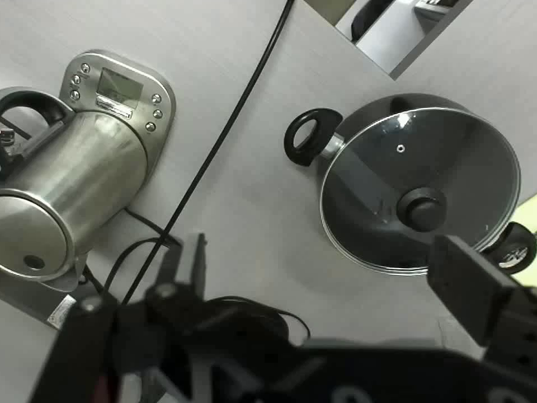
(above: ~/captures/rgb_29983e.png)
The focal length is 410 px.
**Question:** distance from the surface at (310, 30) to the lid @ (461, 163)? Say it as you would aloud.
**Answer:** ten inches

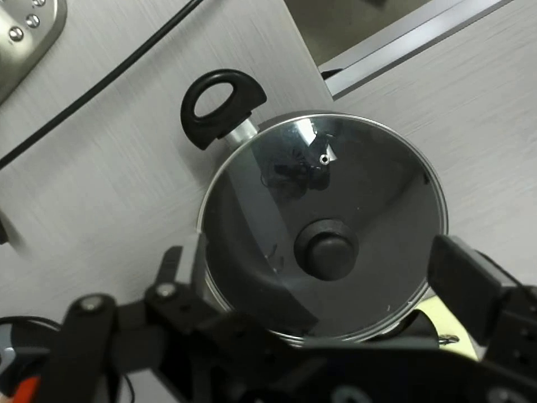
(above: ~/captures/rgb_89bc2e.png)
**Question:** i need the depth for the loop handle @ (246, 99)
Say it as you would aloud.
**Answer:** fifteen inches

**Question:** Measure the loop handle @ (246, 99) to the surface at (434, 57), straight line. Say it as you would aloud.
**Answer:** nine inches

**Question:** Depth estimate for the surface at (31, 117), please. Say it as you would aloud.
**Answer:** nineteen inches

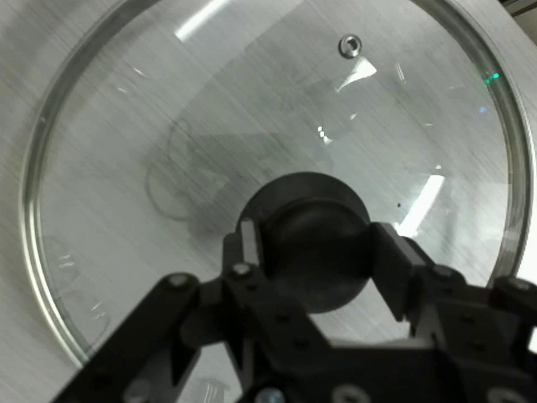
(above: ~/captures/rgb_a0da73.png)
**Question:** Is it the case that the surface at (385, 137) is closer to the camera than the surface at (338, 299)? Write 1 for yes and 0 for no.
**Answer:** 0

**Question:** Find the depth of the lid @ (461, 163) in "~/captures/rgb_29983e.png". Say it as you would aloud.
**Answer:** twenty-one inches

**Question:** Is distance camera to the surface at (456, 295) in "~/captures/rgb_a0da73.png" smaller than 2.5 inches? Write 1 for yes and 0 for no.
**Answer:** 0

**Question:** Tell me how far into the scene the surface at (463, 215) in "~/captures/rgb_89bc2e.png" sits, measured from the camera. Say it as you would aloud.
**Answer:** twenty-one inches

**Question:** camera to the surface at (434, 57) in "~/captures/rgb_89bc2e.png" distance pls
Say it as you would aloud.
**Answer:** nineteen inches

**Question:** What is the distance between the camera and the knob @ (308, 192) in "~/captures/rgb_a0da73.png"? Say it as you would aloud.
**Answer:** six inches

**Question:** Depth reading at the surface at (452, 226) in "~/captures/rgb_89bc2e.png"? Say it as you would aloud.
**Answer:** twenty-one inches

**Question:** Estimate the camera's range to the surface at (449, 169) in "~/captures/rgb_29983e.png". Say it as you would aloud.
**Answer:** twenty-one inches

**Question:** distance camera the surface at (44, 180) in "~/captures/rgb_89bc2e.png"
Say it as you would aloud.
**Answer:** twenty inches

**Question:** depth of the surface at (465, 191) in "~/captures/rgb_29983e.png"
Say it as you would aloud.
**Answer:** twenty-two inches

